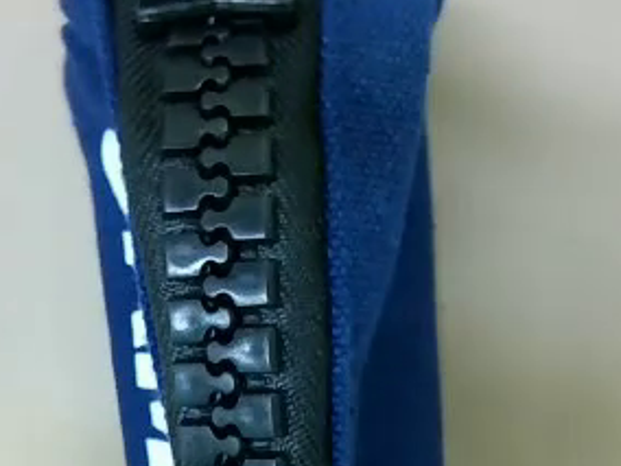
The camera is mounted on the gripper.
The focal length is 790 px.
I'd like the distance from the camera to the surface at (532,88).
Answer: 18.7 cm.
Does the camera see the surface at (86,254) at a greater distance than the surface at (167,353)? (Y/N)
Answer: Y.
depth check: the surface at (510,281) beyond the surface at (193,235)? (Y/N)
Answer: Y.
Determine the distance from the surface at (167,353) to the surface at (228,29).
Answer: 3.9 cm.
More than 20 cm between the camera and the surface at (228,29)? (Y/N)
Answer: N.
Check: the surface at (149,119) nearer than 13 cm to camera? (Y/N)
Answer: Y.
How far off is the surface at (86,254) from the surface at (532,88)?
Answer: 11.8 cm.
